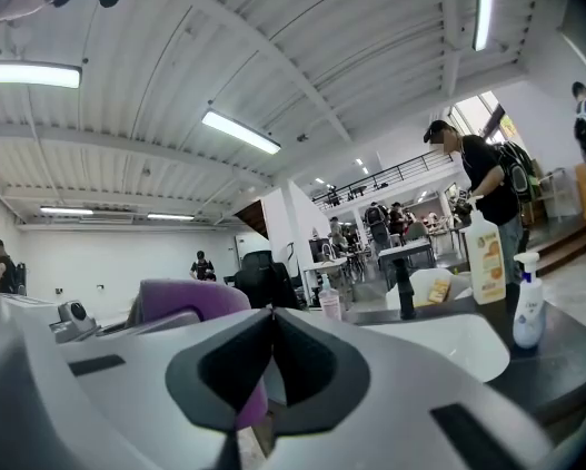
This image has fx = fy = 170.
Query: What's the straight distance from the spot at pixel <216, 81> over to the cloth at <186, 303>?
Result: ~7 ft
Query: What distance is there between the spot at pixel <277, 232> and the spot at pixel <131, 145>?
Result: ~11 ft
Query: How far away does the spot at pixel <131, 145> sit from the point where this was shot?
Result: ~5 ft
Query: Give an estimate of the distance between the spot at pixel <171, 169> and the spot at pixel <192, 106>.
Result: ~5 ft
Query: In this picture, how far from the camera is the spot at pixel <192, 106>?
Result: ~5 ft
